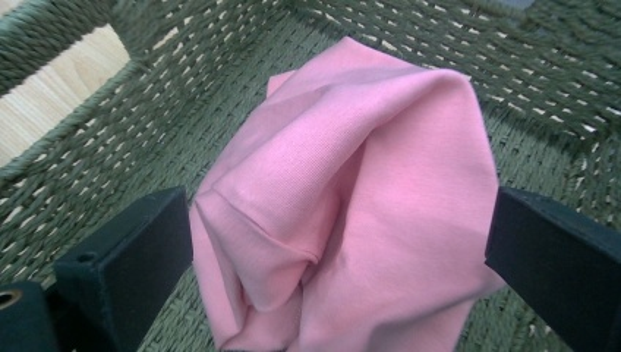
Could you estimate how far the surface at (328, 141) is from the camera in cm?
11 cm
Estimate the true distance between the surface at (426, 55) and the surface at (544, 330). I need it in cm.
19 cm
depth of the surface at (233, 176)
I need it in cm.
11 cm
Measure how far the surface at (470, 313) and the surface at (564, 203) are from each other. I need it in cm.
10 cm
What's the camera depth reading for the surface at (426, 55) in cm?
24 cm
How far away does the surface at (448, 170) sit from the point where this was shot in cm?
12 cm
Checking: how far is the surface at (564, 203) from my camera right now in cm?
20 cm
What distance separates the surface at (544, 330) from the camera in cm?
16 cm
